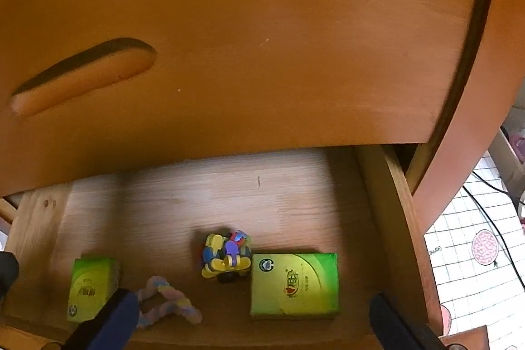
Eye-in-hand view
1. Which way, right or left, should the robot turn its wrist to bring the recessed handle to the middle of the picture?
left
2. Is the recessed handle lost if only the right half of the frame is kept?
yes
